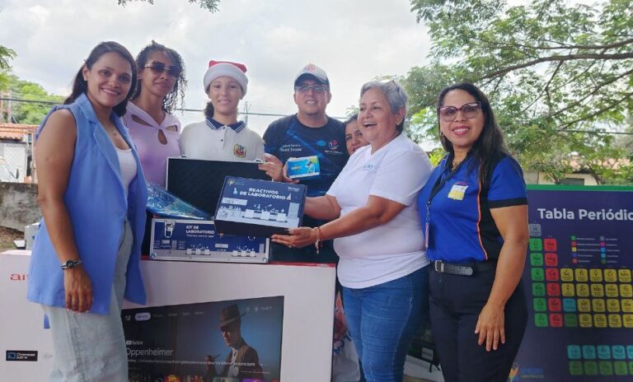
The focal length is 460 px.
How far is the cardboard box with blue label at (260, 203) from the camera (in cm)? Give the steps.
Endpoints: (217, 204), (303, 213)
Real size ≈ 36.2 cm
Size in pixels = √((303 − 217)² + (213 − 204)²) = 86 px
Depth = focal length × real size / size in pixels = 460 × 36.2 / 86 = 193.6 cm
